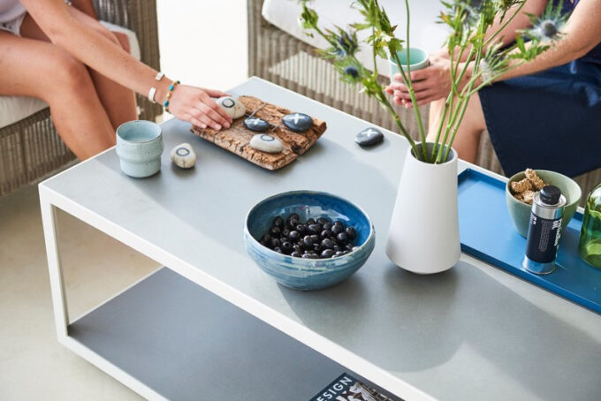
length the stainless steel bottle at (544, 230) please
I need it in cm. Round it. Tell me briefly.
15 cm.

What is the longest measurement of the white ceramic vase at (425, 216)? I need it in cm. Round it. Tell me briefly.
Probably 21 cm.

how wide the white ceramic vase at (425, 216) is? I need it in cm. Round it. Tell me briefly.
Close to 11 cm.

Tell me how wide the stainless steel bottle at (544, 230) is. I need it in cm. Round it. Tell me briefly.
About 5 cm across.

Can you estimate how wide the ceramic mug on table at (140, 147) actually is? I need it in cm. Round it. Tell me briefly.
About 8 cm, judging by the image.

